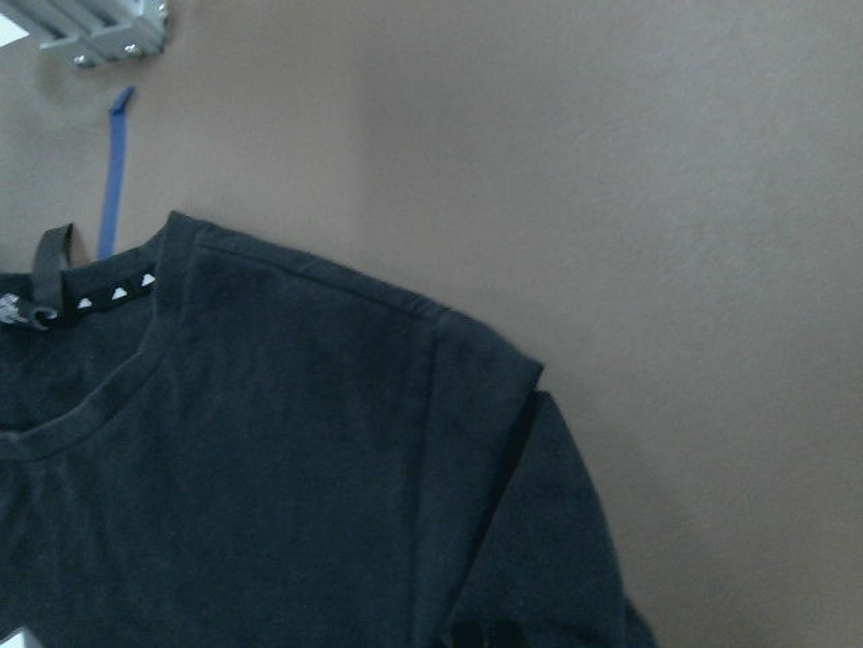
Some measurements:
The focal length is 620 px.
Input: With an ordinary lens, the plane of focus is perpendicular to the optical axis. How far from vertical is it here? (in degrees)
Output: 70°
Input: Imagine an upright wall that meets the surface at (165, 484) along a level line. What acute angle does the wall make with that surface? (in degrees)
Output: 89°
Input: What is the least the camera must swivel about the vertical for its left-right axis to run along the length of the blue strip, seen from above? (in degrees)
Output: 86°
